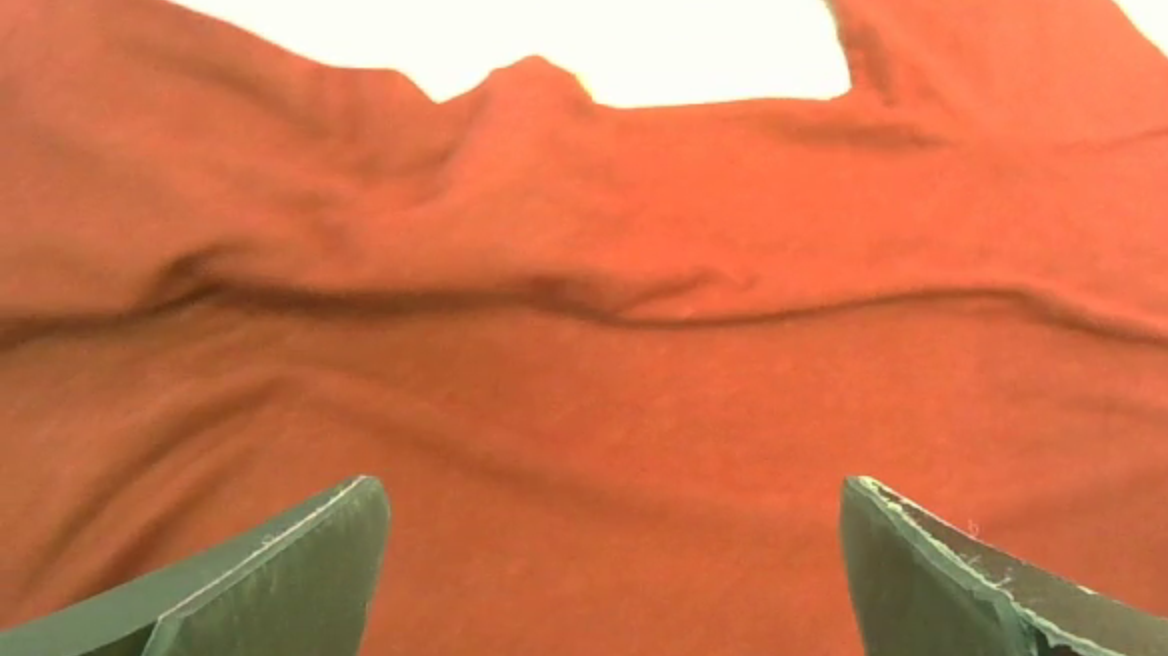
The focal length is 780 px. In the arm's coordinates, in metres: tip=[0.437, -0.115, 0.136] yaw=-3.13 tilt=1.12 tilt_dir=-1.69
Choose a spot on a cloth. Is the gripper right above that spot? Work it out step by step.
Cloth: pixel (611, 341)
Where the gripper would land: (526, 531)
Error right in the image ≈ 0.027 m
Error up in the image ≈ 0.069 m
Image right, in the arm's axes = (cos(yaw), sin(yaw)) = (cos(-3.13), sin(-3.13)) = (-1.000, -0.012)
Image up, in the arm's axes = (-sin(yaw), cos(yaw)) = (0.012, -1.000)
Move = error right × image right + error up × image up = 0.027 × (-1.000, -0.012) + 0.069 × (0.012, -1.000) = (-0.026, -0.069) m
New position = tip + move = (0.437, -0.115) + (-0.026, -0.069) = (0.411, -0.184) m
Distance to move = √((-0.026)² + (-0.069)²) = 0.074 m
Lined up (within 0.02 m)? 0.074 ≥ 0.02, so no
